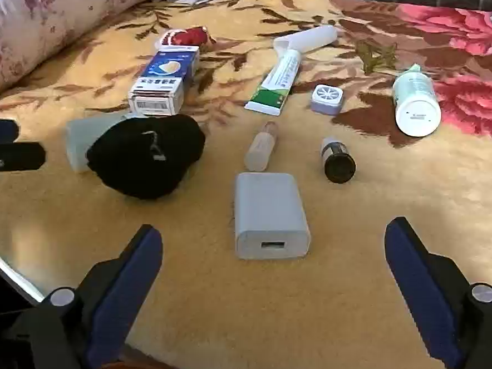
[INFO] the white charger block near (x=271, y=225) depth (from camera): 17.0 cm
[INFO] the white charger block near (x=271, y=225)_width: 3.7 cm
